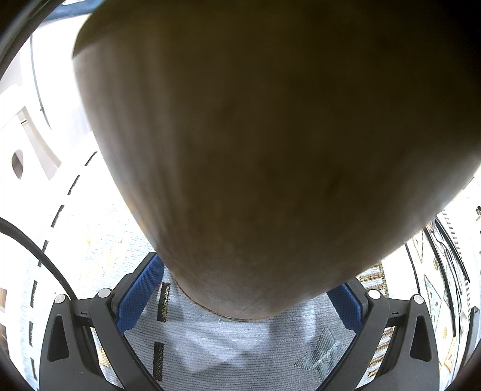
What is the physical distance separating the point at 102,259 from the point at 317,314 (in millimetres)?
178

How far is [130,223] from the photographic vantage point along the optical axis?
0.143 meters

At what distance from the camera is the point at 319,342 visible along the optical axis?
95 mm

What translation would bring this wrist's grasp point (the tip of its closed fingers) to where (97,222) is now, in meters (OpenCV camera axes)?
(-0.136, -0.012, 0.007)

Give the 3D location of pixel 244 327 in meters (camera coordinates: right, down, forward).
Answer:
(0.003, 0.088, 0.103)

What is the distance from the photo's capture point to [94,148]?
196 millimetres

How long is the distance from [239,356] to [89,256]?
0.144 meters

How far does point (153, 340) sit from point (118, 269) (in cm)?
6.3

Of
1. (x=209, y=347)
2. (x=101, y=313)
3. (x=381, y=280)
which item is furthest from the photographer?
(x=381, y=280)

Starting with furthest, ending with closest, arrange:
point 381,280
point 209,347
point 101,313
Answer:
1. point 381,280
2. point 209,347
3. point 101,313

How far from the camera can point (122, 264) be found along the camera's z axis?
12.0 centimetres

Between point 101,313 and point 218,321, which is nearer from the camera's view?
point 101,313

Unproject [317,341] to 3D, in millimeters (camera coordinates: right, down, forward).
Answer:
(56, 104, 95)

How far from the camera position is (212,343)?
0.307 feet

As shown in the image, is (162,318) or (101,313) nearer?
(101,313)

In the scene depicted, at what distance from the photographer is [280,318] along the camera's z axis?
10.9 centimetres

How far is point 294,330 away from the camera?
102mm

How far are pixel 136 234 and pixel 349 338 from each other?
196mm

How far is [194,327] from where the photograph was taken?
10.0cm

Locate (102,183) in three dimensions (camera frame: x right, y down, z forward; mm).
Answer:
(-155, -17, 165)

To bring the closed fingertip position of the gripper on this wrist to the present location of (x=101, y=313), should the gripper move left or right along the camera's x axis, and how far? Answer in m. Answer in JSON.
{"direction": "left", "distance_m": 0.058}

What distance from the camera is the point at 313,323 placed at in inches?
4.14

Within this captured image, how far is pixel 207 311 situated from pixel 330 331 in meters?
0.094

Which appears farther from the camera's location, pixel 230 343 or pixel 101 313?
pixel 230 343

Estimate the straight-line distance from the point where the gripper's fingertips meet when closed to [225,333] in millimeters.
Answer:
65

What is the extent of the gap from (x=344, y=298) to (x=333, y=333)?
0.053 meters
